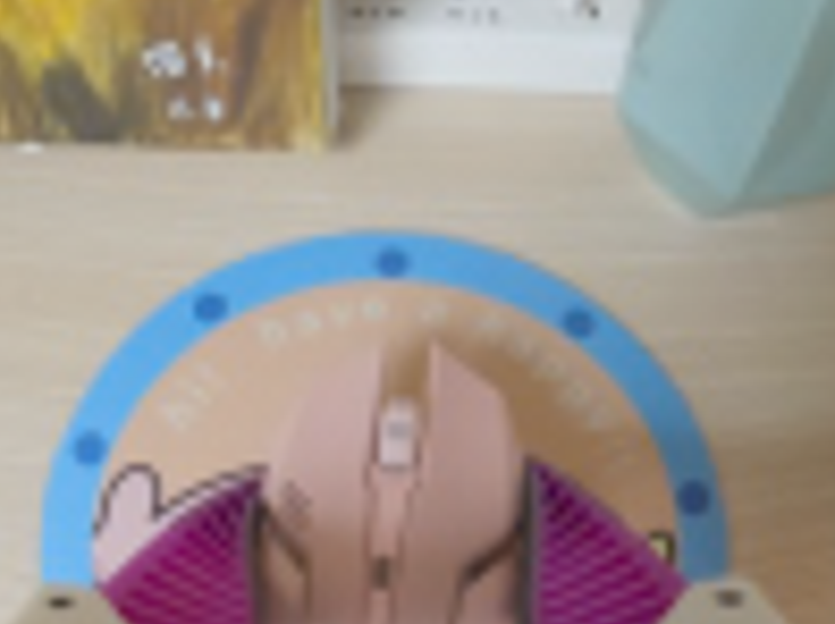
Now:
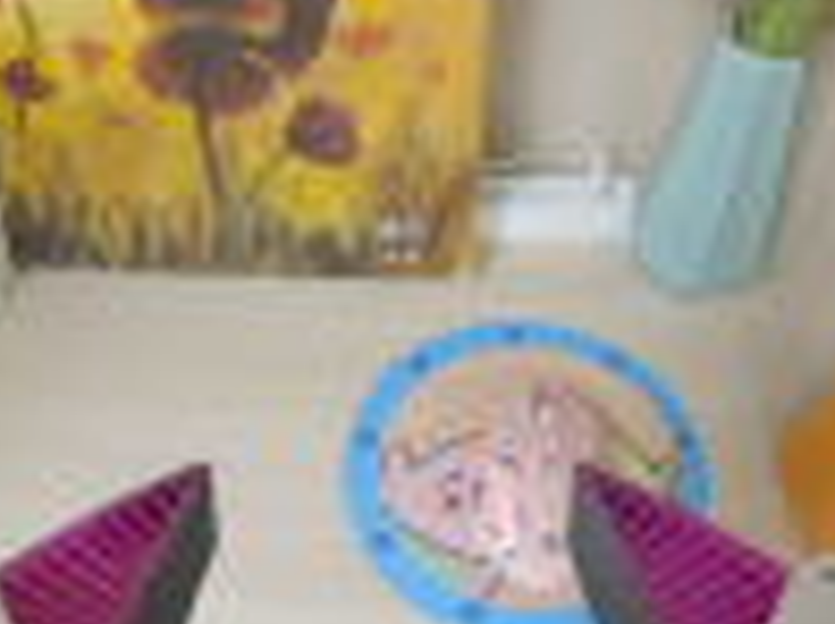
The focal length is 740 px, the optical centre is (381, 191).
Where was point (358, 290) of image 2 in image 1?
[136, 169]
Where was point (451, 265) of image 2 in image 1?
[283, 124]
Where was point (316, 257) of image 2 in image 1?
[61, 110]
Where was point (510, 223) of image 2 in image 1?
[409, 53]
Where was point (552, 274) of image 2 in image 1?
[483, 147]
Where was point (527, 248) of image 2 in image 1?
[439, 98]
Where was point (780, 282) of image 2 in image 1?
out of view
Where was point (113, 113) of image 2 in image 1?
out of view
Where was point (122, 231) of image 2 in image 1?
out of view
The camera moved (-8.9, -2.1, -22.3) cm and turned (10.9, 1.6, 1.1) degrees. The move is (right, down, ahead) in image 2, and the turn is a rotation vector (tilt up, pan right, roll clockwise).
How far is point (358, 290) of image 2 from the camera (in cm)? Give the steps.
Match in image 1: (136, 169)
Lens distortion: too large to triangulate
Depth by eye ≈ 50.6 cm
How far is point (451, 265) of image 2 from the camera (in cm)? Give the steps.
Match in image 1: (283, 124)
Lens distortion: small
With the camera's turn undone = (283, 124) rotated by (-10.9, -1.6, -1.1) degrees = (262, 267)
Parallax in x = 262 - 451 = -189 px
Pixels from centre = 262 - 381 = -119 px
Depth = (focal length * move right - pixels from centre * move ahead) / parallax = (740 * (-8.9) - (-119) * (-22.3)) / (-189) = (-6586 - 2653.7) / (-189) = -9239.7 / (-189) = 48.9 cm
